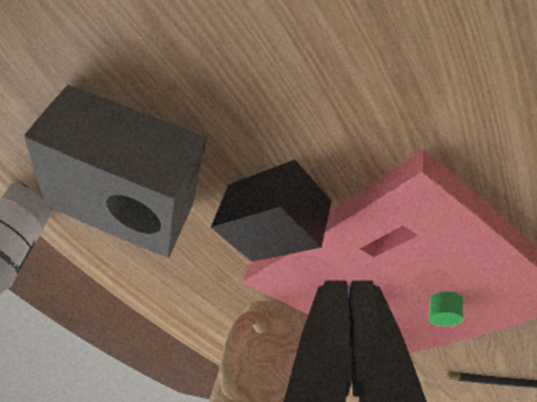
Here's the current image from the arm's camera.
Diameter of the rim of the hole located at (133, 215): 28 mm
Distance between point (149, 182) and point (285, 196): 55 mm
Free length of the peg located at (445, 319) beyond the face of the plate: 13 mm
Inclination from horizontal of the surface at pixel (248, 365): 87 deg
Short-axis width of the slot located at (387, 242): 10 mm
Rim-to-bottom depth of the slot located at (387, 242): 10 mm
